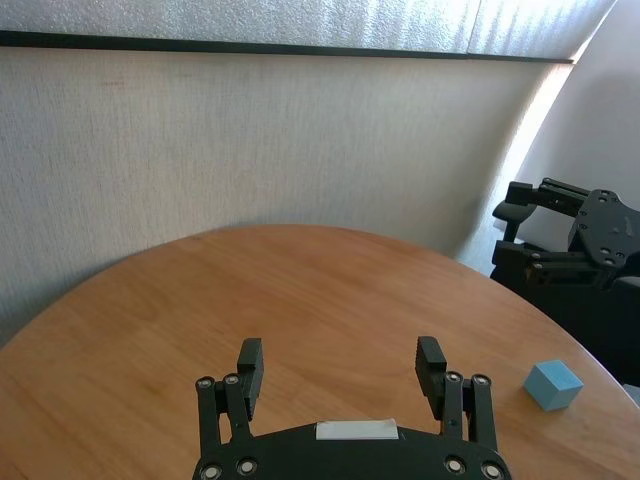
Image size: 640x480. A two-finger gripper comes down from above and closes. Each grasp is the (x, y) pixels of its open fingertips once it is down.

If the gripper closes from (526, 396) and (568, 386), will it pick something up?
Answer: Yes

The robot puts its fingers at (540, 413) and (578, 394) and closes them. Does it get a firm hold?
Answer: Yes

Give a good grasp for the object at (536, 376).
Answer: [[526, 411], [590, 396]]

